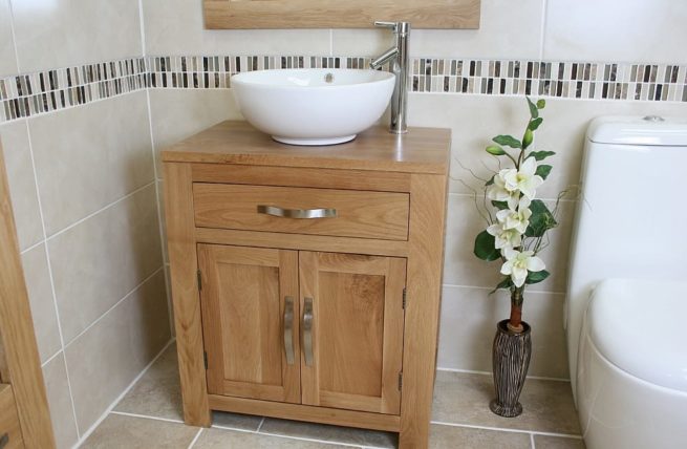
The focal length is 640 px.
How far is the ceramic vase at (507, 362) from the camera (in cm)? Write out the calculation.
Edge pixels: (509, 319), (504, 417)
Physical size ≈ 26.6 cm
Size in the image = √((509 − 504)² + (417 − 319)²) = 98 px
Depth = focal length × physical size ÷ size in the image = 640 × 26.6 ÷ 98 = 173.7 cm
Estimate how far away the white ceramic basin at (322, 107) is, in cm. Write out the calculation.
Edge pixels: (231, 90), (394, 90)
Physical size ≈ 36.4 cm
Size in the image = 394 − 231 = 163 px
Depth = focal length × physical size ÷ size in the image = 640 × 36.4 ÷ 163 = 142.9 cm
